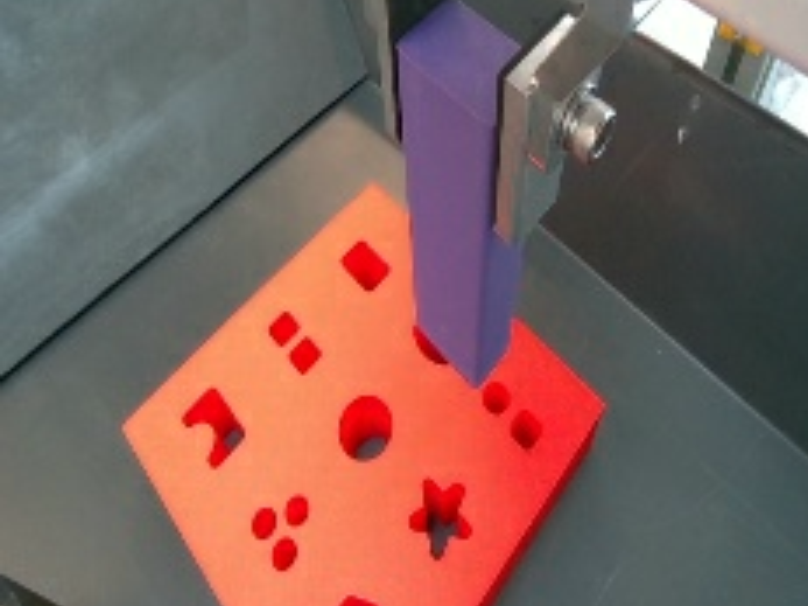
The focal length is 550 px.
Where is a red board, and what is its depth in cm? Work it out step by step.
Location: (309, 457)
Opposite edges: (217, 331), (487, 601)
Apparent span = √((487 - 217)² + (601 - 331)²) = 382 px
True span ≈ 22.9 cm
Depth = focal length · true span / apparent span = 550 · 22.9 / 382 = 33.0 cm
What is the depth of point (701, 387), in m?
0.416
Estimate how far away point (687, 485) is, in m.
0.381
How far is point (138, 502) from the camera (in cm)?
38.4
